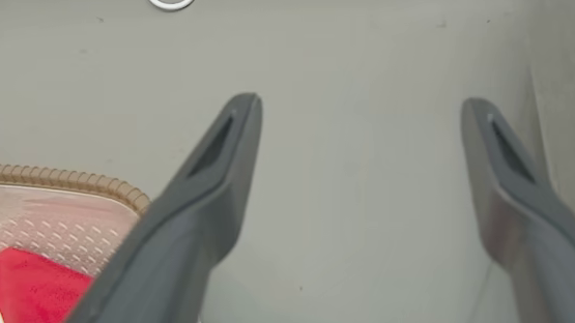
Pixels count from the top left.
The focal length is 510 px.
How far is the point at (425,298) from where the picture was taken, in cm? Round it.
41 centimeters

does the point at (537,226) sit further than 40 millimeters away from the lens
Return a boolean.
True

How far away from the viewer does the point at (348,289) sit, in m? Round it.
0.43 meters

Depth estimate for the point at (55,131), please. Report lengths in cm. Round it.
57 centimeters

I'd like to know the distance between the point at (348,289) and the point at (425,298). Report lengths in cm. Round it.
6 centimeters

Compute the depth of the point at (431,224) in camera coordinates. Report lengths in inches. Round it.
17 inches

